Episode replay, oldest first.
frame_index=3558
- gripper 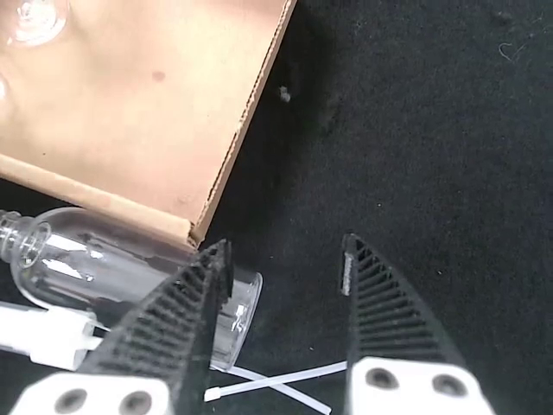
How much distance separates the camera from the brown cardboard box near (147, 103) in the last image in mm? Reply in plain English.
The depth of the brown cardboard box near (147, 103) in the last image is 194 millimetres.
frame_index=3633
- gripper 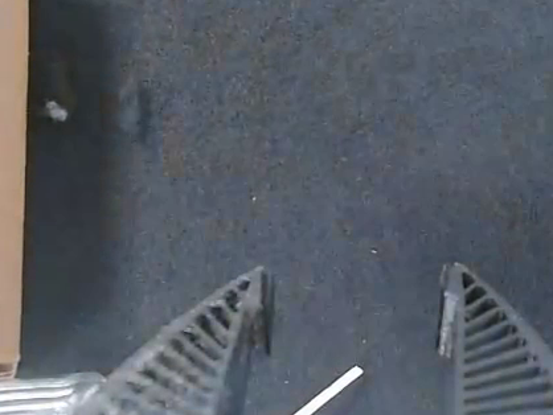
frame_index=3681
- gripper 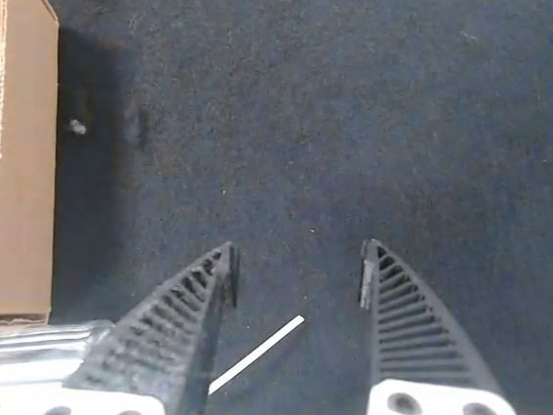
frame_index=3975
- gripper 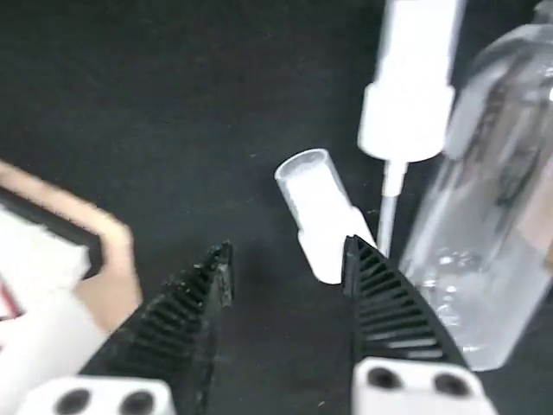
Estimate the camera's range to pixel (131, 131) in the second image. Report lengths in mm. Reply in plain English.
Relative to the camera, pixel (131, 131) in the second image sits at a depth of 220 millimetres.
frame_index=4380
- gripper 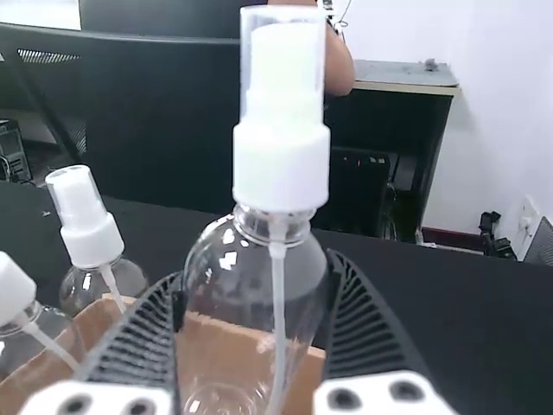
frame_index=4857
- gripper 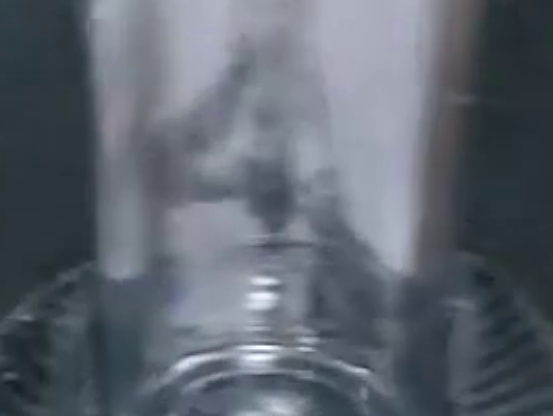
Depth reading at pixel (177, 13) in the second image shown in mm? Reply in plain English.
In camera coordinates, pixel (177, 13) in the second image shown has a depth of 233 millimetres.
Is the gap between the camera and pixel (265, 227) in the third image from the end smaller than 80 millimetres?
No.
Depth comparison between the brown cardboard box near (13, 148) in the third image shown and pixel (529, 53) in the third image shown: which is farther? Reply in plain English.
Comparing pixel (529, 53) in the third image shown and the brown cardboard box near (13, 148) in the third image shown, the more distant object is pixel (529, 53) in the third image shown.
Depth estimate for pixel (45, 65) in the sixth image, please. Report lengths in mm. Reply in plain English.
Pixel (45, 65) in the sixth image sits 160 millimetres from the camera.
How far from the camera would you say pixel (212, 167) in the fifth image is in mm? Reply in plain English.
The estimated depth of pixel (212, 167) in the fifth image from the camera is 646 millimetres.
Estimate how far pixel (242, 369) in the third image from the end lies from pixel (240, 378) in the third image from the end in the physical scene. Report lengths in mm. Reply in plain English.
A string stretched from pixel (240, 378) in the third image from the end to pixel (242, 369) in the third image from the end would measure 6 millimetres.
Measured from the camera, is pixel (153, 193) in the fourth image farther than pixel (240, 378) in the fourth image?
No.
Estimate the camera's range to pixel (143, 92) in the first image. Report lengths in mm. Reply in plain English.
The depth of pixel (143, 92) in the first image is 195 millimetres.
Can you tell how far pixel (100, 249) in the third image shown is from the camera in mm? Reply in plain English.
The scene depth at pixel (100, 249) in the third image shown is 201 millimetres.
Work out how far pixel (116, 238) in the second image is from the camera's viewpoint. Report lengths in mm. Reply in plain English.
The distance from the camera to pixel (116, 238) in the second image comes out to 209 millimetres.
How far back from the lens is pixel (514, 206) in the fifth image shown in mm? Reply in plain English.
Looking through the camera, pixel (514, 206) in the fifth image shown is about 1230 millimetres away.
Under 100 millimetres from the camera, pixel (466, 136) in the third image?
No.
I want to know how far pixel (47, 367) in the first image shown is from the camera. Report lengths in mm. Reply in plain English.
The picture puts pixel (47, 367) in the first image shown at a depth of 169 millimetres.
